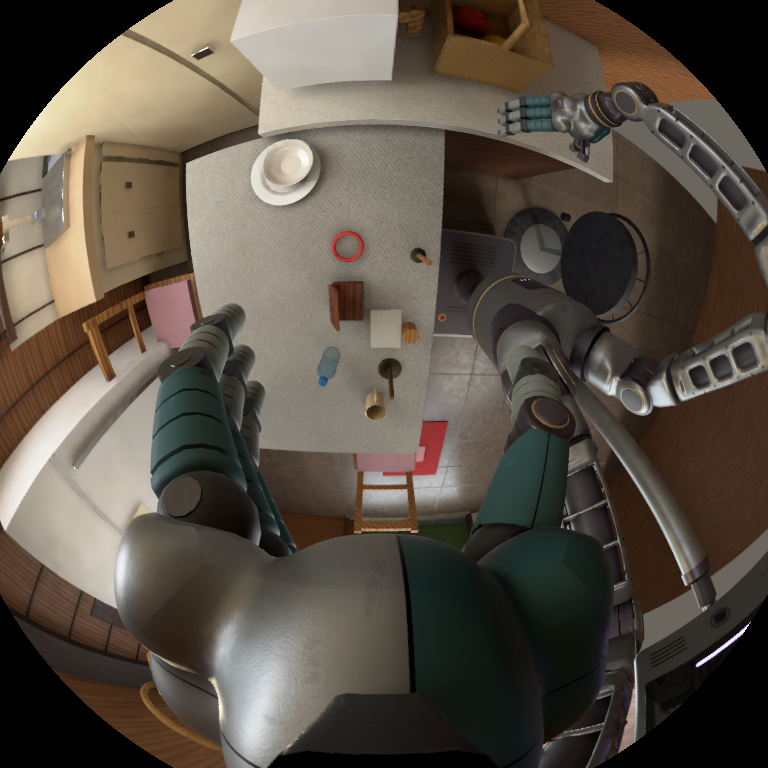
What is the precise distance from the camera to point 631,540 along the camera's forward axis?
244.4 centimetres

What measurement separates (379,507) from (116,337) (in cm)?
329.1

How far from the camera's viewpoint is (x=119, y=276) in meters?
0.83

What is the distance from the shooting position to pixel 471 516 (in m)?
3.16

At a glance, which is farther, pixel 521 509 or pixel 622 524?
pixel 622 524

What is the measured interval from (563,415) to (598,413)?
51.9 cm

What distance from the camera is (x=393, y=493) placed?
2.91m

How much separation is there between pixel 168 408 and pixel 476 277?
1383 mm

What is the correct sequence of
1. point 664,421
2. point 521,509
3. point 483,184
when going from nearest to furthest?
point 521,509 → point 483,184 → point 664,421

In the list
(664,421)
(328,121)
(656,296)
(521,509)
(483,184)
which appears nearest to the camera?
(521,509)

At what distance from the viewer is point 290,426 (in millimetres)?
1293

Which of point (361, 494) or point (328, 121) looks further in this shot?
point (361, 494)

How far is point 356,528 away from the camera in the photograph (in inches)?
58.48

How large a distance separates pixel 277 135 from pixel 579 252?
150.1 cm

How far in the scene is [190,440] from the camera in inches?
2.38

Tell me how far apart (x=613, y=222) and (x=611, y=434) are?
1.07 m

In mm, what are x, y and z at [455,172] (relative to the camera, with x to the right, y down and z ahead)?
(441, -1306, 1220)

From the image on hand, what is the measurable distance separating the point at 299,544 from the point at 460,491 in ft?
7.05

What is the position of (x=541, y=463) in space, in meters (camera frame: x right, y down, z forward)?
(0.067, 0.034, 0.095)

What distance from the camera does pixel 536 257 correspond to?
146.4cm

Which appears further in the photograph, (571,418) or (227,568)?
(571,418)

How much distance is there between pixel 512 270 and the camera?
1.31m

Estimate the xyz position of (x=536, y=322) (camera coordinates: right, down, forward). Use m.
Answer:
(0.362, -0.146, 0.543)
